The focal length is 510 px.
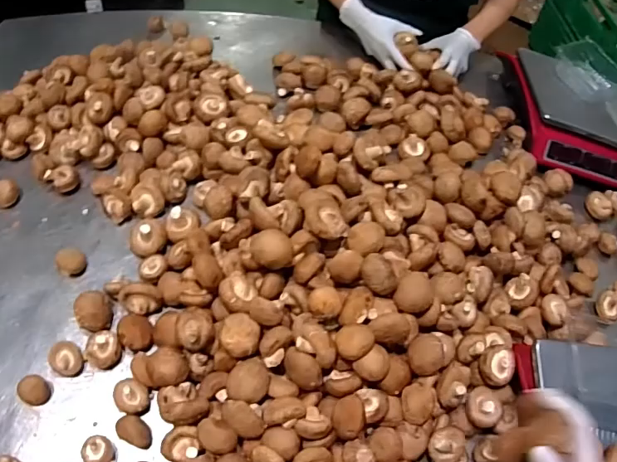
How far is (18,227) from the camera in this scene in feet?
2.26

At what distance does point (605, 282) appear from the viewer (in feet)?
2.73

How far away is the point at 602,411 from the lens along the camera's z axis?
0.49 metres

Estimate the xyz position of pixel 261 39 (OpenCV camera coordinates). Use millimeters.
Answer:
(-89, -407, 1025)

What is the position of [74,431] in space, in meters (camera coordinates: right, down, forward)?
(-0.279, 0.234, 0.531)

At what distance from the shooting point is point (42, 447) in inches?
20.11

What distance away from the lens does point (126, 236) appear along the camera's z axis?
700mm

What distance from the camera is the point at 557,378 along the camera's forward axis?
1.734 ft

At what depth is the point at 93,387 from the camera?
1.847ft

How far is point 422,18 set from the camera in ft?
3.12

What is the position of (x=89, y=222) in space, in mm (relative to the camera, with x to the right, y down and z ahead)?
(-319, -20, 707)

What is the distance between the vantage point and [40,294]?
63.4 cm
